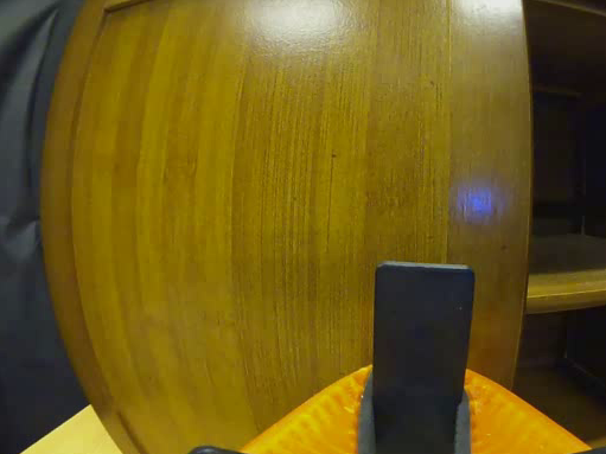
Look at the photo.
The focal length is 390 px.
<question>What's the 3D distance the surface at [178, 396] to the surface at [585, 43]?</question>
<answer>431 mm</answer>
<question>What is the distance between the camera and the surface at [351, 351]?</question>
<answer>173 mm</answer>
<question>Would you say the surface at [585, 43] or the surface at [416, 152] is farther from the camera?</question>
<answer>the surface at [585, 43]</answer>
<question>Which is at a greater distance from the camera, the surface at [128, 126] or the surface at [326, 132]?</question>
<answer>the surface at [128, 126]</answer>
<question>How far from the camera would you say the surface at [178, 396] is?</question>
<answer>216 mm</answer>
